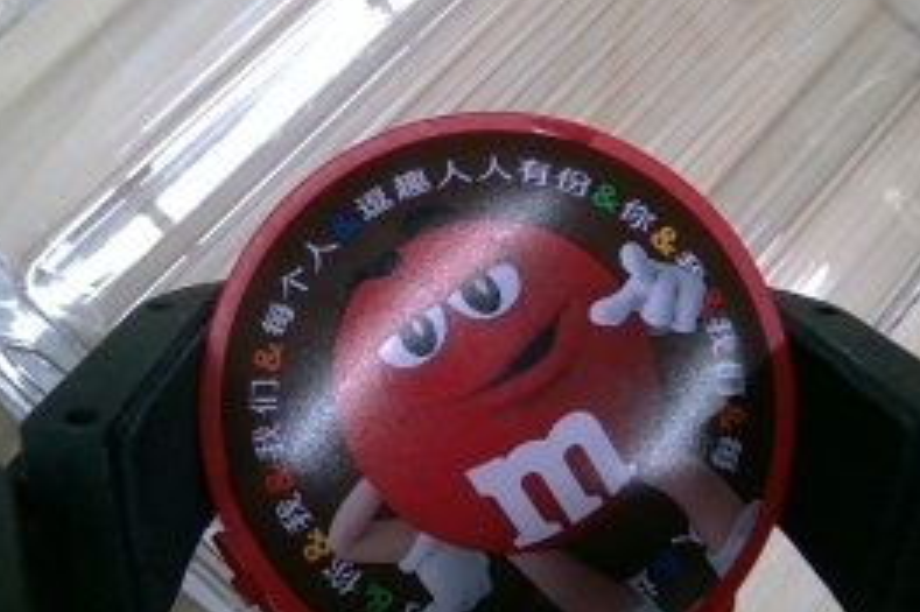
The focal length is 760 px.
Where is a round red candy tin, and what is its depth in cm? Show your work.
Location: (498, 396)
Edges: (204, 410), (792, 410)
Size in the image = 792 - 204 = 588 px
Real size ≈ 6.3 cm
Distance from the camera = focal length × real size / size in the image = 760 × 6.3 / 588 = 8.1 cm
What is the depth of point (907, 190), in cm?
24.0
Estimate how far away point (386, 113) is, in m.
0.22
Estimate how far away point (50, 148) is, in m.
0.21
